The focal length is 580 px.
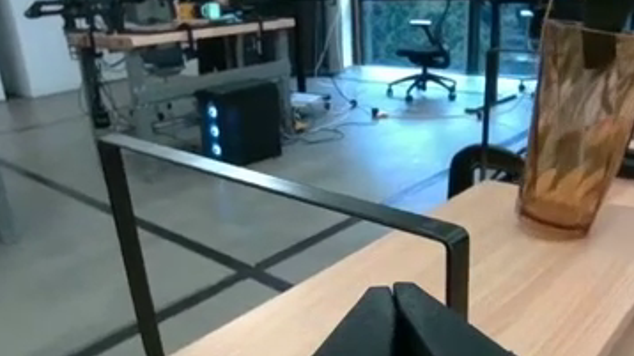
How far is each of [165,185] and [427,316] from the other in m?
3.468

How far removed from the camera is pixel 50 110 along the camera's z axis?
518.4 cm

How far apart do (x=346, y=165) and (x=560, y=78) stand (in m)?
2.958

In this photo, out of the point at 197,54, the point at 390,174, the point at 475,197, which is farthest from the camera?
the point at 197,54

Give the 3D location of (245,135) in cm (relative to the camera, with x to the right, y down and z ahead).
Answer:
(-43.3, -25.5, 352.7)

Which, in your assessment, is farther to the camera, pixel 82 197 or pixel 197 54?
pixel 197 54

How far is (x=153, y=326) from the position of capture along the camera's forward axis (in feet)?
1.091

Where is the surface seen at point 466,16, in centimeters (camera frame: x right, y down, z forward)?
(124.9, -133.8, 480.6)

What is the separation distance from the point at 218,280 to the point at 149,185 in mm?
1353

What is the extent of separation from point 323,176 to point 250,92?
0.698 meters

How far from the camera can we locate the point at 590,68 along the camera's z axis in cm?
41.0

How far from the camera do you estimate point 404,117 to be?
442.9 cm

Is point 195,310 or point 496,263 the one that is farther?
point 195,310

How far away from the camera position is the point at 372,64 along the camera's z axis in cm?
543.1

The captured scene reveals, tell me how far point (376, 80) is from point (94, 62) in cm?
249.6

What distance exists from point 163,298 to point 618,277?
2001mm

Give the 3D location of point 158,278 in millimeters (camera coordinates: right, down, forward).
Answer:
(-642, 411, 2330)

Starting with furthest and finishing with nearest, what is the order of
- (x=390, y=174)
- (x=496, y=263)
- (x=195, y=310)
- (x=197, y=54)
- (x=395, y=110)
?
(x=395, y=110) → (x=197, y=54) → (x=390, y=174) → (x=195, y=310) → (x=496, y=263)

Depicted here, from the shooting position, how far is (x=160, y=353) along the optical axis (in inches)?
13.30

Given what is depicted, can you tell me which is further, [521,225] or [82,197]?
[82,197]

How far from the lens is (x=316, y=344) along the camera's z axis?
0.337m

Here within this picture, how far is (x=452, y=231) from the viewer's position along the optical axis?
0.166 m

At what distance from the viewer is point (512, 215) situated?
1.626 ft
